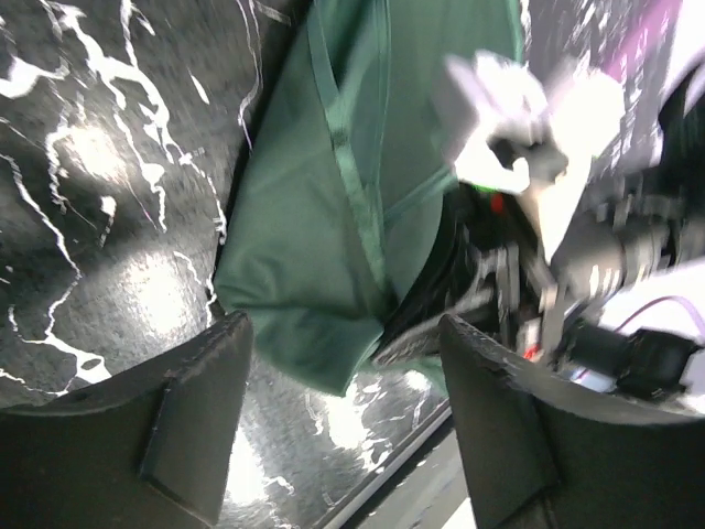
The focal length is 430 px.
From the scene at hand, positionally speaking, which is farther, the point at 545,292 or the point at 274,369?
the point at 274,369

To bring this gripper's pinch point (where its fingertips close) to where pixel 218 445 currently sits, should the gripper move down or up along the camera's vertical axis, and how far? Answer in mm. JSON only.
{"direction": "down", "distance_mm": 27}

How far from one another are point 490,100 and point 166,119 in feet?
0.406

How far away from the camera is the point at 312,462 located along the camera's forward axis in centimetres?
28.6

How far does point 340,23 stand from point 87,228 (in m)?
0.148

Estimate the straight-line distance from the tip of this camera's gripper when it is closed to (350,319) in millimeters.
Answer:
103

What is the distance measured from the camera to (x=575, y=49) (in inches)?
15.02

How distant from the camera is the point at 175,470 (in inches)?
3.31

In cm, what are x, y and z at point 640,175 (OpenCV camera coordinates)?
(13.4, -4.3, 19.8)

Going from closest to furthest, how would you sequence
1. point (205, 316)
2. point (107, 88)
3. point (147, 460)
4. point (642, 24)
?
point (147, 460)
point (107, 88)
point (205, 316)
point (642, 24)

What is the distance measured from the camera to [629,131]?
0.526 meters

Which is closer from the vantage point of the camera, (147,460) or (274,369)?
(147,460)

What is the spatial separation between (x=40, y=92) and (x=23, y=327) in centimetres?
8.4

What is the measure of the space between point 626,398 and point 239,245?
18.43 inches

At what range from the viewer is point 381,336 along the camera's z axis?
9.97 inches

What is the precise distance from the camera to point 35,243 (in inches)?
5.99

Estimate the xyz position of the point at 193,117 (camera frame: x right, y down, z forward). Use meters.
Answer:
(-0.067, -0.063, 0.177)

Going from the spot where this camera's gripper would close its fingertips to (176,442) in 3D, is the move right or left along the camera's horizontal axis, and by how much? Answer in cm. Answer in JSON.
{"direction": "left", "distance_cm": 3.3}

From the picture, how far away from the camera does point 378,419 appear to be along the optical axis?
1.066ft

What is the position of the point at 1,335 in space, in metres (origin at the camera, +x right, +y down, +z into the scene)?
(-0.127, 0.024, 0.153)

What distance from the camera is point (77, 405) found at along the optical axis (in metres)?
0.069

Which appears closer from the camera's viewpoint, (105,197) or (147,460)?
(147,460)

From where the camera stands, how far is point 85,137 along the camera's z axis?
0.154m

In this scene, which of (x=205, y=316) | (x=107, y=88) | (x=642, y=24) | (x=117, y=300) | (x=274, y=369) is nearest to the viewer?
(x=107, y=88)

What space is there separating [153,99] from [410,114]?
0.494ft

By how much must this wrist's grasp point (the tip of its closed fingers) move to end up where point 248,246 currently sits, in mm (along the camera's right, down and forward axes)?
(-49, -30, 59)

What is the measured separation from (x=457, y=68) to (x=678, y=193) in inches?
4.38
